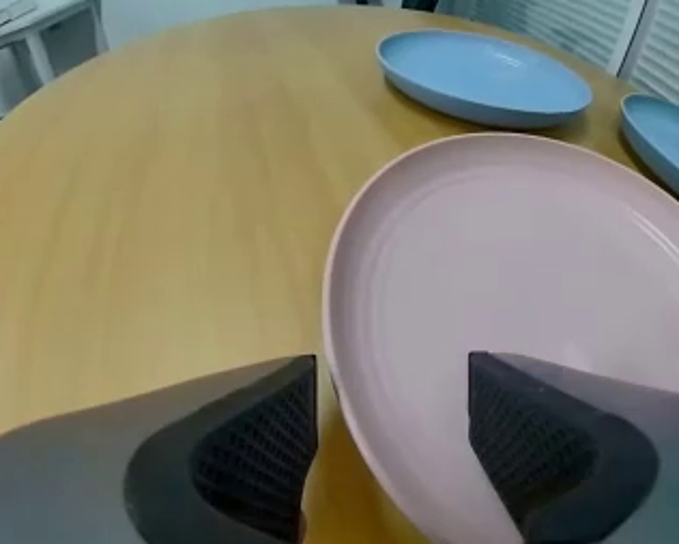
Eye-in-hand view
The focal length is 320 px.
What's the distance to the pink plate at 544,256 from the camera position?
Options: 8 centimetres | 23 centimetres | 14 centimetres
14 centimetres

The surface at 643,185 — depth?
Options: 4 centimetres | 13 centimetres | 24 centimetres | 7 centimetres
13 centimetres

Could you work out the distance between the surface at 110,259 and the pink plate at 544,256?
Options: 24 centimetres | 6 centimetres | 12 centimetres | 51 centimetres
24 centimetres

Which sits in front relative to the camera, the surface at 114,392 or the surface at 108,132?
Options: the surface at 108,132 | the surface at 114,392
the surface at 114,392

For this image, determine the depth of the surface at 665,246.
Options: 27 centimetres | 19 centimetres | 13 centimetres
13 centimetres

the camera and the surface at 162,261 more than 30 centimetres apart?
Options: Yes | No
No

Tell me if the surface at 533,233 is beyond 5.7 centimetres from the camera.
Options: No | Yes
Yes

